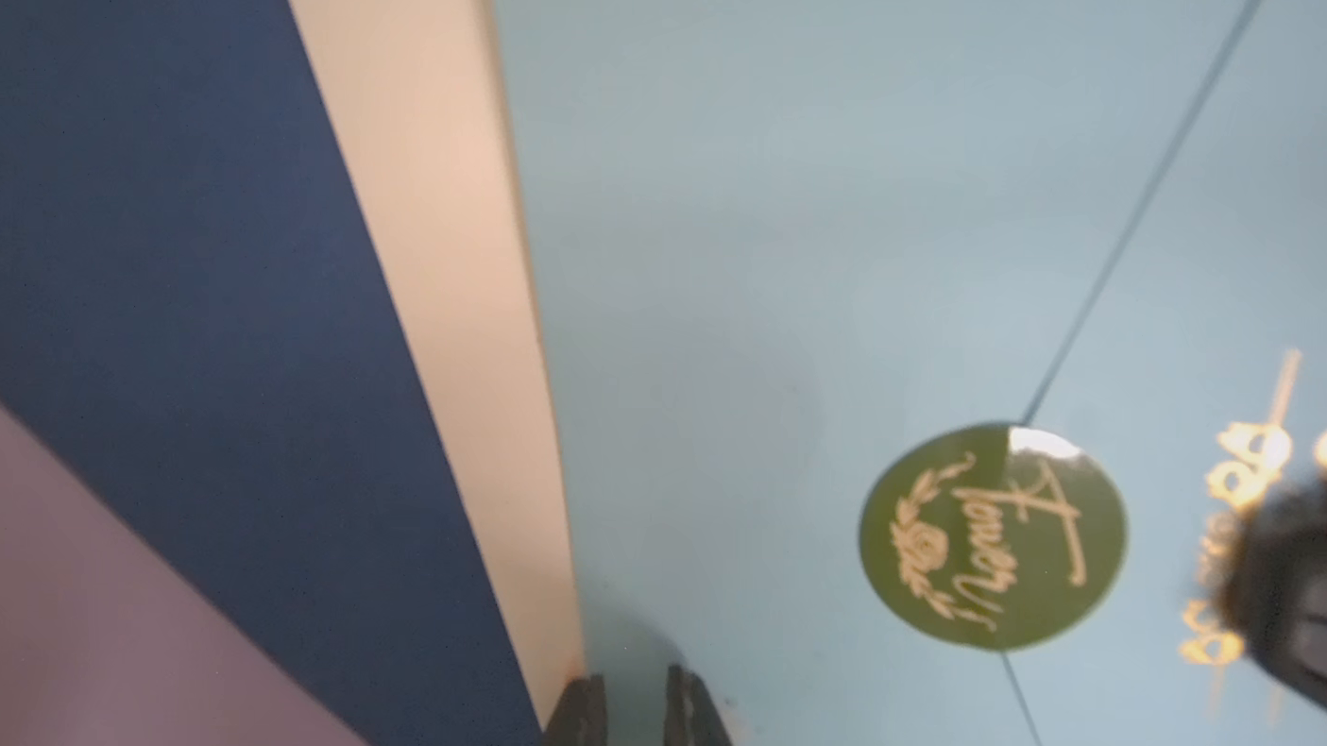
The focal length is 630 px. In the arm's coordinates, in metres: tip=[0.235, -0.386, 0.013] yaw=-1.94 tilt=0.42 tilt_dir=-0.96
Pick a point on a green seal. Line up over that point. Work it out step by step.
Green seal: pixel (991, 537)
Where the gripper would land: (637, 686)
Gap right in the image ~ 0.050 m
Gap up in the image ~ 0.023 m
Image right, in the arm's axes = (cos(yaw), sin(yaw)) = (cos(-1.94), sin(-1.94)) = (-0.361, -0.933)
Image up, in the arm's axes = (-sin(yaw), cos(yaw)) = (0.933, -0.361)
Move = gap right * image right + gap up * image up = 0.050 * (-0.361, -0.933) + 0.023 * (0.933, -0.361) = (0.003, -0.055) m
Target = tip + move = (0.235, -0.386) + (0.003, -0.055) = (0.238, -0.441) m
Length of the move = sqrt(0.003**2 + (-0.055)**2) = 0.055 m
Already lined up (within 0.02 m)? 0.055 >= 0.02, so no
